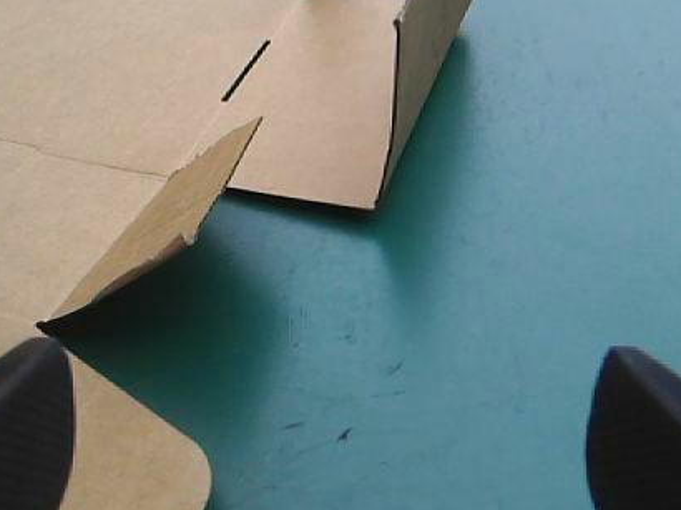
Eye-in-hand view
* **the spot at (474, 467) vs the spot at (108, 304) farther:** the spot at (108, 304)
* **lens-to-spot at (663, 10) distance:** 47.6 centimeters
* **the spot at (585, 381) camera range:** 30.6 centimeters
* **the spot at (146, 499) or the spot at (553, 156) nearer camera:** the spot at (146, 499)
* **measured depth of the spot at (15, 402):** 10.2 centimeters
